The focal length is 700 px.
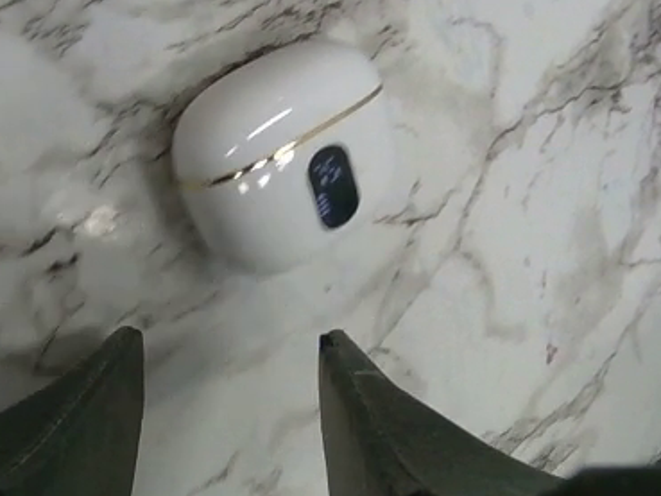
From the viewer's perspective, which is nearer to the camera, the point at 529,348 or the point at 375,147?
the point at 375,147

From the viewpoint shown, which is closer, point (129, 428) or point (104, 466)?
point (104, 466)

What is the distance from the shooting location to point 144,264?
0.501ft

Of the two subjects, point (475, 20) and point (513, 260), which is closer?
point (475, 20)

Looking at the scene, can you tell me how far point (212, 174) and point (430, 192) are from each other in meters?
0.087

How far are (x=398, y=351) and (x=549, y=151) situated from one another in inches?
3.44

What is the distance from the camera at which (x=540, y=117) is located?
0.236 meters

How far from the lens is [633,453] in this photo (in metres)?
0.333

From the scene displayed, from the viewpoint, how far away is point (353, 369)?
4.60 inches

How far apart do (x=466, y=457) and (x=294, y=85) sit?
0.292ft

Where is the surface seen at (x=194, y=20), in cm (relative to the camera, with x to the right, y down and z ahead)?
(-2.9, -4.9, 14.9)

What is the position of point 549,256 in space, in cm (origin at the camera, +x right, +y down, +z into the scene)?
(7.6, 0.3, 25.5)

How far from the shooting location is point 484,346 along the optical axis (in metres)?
0.241

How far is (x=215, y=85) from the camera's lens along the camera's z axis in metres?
0.147

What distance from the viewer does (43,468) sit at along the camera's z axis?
0.077 m

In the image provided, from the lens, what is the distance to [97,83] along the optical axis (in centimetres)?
13.8

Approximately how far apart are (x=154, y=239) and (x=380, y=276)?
0.073m
